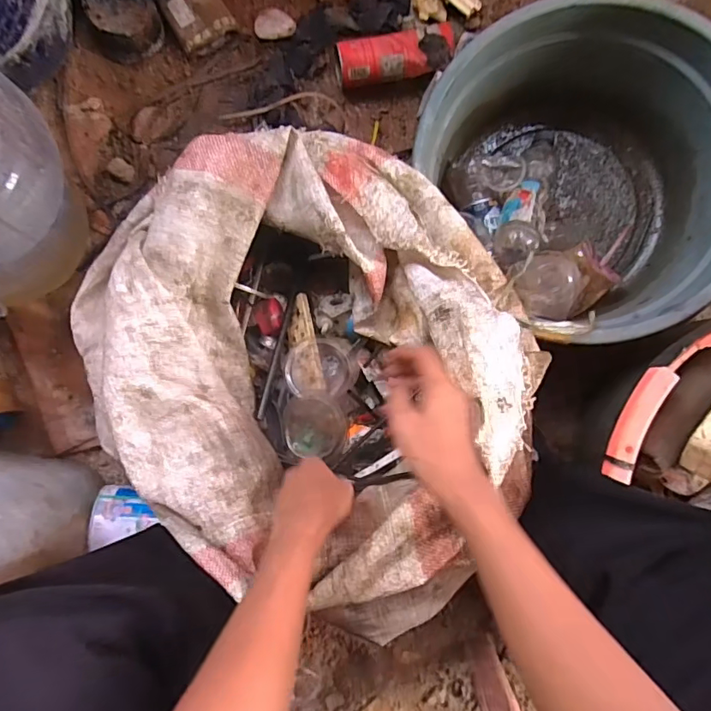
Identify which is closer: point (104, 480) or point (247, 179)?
point (247, 179)

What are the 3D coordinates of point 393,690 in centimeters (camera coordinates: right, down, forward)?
(6.1, 53.9, 81.2)

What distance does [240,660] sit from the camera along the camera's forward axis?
332 millimetres

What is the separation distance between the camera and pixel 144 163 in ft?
2.745

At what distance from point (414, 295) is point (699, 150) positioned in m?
0.485

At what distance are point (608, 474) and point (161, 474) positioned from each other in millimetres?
501

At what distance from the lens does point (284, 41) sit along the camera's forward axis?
0.877 m

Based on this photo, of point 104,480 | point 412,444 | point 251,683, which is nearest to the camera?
point 251,683

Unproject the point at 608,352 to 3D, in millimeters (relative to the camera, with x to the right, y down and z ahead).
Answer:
(382, -5, 760)

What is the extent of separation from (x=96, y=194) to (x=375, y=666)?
89.7 centimetres

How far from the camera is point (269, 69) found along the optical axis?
85.4 cm

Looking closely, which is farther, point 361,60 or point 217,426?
point 361,60

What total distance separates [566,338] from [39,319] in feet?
2.517

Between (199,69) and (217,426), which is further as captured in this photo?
(199,69)

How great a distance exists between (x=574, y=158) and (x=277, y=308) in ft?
1.833

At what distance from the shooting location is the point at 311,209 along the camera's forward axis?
59.7cm

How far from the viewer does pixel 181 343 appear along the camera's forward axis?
0.584 metres

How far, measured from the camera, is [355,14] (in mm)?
876

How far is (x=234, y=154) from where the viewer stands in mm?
579

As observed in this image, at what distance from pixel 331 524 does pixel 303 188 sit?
0.378m

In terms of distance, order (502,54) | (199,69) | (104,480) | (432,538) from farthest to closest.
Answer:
(199,69)
(104,480)
(502,54)
(432,538)

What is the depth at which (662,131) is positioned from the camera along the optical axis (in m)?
0.762

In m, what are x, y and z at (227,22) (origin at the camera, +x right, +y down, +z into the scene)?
(-0.217, -0.564, 0.854)
